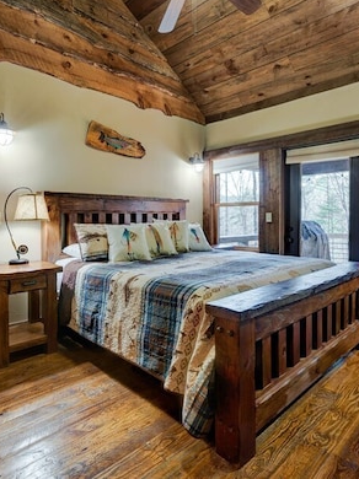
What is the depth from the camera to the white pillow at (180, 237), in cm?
343.4
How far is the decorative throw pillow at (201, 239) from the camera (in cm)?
358.3
